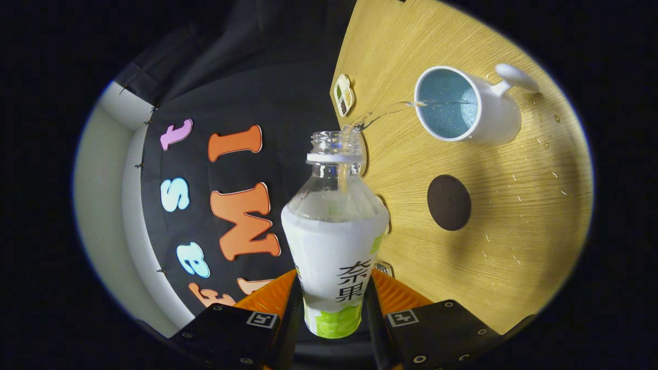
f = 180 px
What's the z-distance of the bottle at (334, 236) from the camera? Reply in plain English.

The camera depth at the bottle at (334, 236) is 7.8 centimetres.

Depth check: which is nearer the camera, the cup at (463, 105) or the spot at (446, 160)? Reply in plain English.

Of the spot at (446, 160) and the cup at (463, 105), the one nearer the lens is the cup at (463, 105).

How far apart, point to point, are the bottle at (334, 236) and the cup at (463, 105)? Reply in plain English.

The distance of the bottle at (334, 236) from the cup at (463, 105) is about 25.2 centimetres.

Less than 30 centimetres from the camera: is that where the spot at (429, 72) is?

yes

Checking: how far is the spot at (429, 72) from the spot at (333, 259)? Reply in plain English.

The real-world distance between the spot at (429, 72) and the spot at (333, 259) is approximately 22.5 centimetres.

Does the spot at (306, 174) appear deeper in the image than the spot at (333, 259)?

yes

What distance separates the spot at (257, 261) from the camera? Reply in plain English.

The z-distance from the camera to the spot at (257, 261) is 70.0 centimetres.

